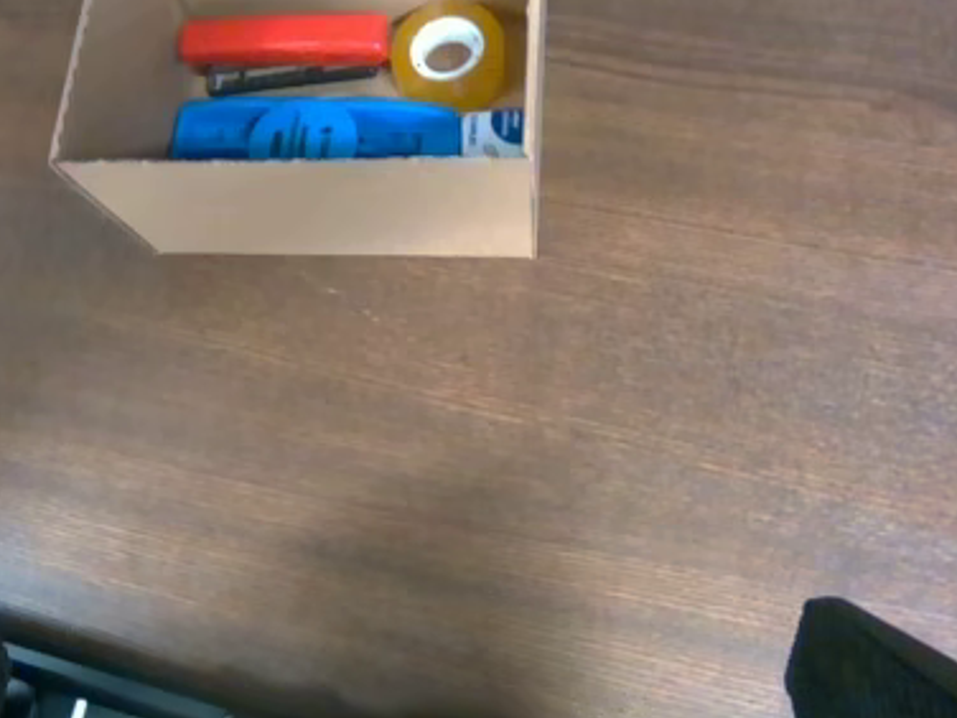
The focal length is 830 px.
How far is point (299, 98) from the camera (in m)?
0.402
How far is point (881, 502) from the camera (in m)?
0.338
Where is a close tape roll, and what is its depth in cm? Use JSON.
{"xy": [449, 49], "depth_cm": 42.0}
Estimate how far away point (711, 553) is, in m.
0.344
